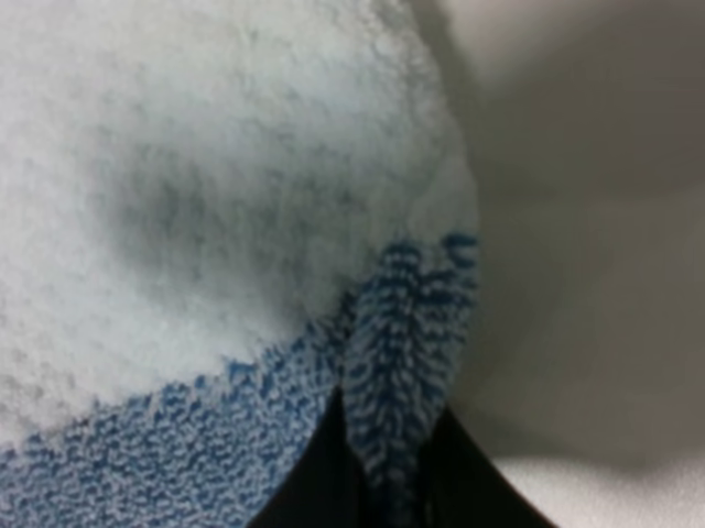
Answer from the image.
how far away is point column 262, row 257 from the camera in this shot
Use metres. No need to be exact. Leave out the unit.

0.12

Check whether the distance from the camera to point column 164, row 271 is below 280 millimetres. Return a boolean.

True

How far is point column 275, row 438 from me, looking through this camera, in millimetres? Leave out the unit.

129

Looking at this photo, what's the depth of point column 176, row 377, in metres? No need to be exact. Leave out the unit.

0.13

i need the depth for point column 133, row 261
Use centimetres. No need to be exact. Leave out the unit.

13

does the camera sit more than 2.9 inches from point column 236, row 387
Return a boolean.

True

